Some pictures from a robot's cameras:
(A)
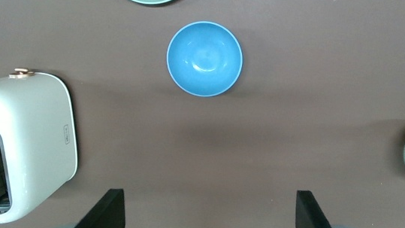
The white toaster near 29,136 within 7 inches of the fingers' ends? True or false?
false
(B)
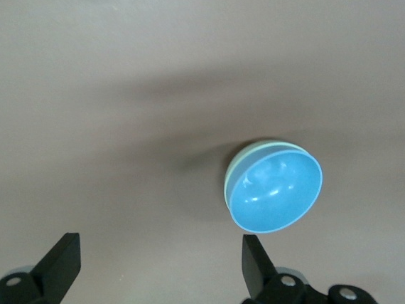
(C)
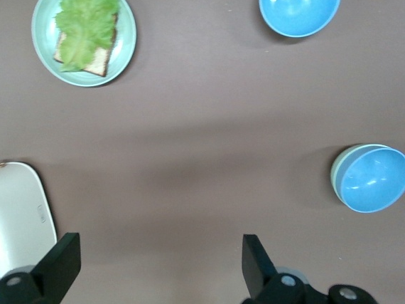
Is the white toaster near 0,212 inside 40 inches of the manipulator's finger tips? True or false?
true
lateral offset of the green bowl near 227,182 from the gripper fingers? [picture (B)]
right 3.0 inches
